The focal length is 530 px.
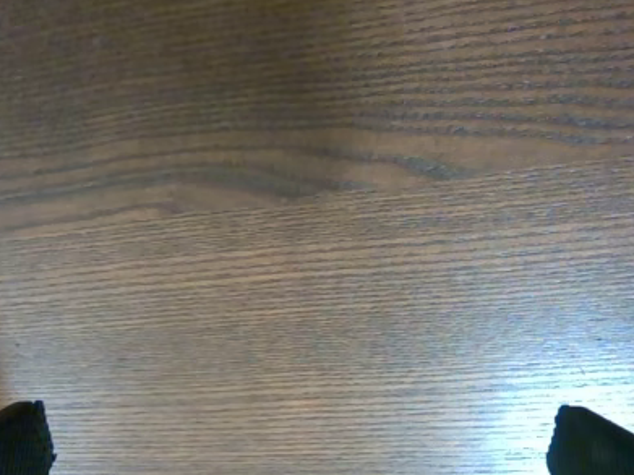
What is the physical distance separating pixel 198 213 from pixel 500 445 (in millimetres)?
135

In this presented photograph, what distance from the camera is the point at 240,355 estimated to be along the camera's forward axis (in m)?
0.194

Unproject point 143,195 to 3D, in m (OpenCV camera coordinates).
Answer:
(-0.063, -0.015, 0.189)

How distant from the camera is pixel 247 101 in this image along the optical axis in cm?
17.9

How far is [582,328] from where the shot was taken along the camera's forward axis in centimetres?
17.9

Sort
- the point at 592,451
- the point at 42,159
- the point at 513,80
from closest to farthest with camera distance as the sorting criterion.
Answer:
the point at 592,451, the point at 513,80, the point at 42,159

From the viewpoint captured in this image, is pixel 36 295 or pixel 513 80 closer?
pixel 513 80

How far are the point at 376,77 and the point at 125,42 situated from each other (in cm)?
8.8

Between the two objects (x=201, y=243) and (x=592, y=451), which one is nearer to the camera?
(x=592, y=451)

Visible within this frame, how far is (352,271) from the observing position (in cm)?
18.4

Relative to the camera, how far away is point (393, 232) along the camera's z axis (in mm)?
181

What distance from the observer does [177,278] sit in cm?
19.2

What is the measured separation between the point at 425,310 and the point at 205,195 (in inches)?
3.44

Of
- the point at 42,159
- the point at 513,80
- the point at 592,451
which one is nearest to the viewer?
the point at 592,451

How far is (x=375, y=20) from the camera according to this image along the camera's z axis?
171 millimetres

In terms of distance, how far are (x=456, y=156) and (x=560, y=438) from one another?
10.2 centimetres

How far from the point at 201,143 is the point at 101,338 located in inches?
3.35

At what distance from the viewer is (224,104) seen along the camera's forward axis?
18.1 cm

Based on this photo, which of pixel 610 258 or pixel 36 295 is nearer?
pixel 610 258

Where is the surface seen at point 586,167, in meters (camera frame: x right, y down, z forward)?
(0.086, -0.022, 0.171)

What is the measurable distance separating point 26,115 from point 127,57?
1.77 inches

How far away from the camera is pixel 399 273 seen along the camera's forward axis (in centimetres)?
18.3

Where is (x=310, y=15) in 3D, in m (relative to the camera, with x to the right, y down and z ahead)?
(-0.002, -0.073, 0.173)
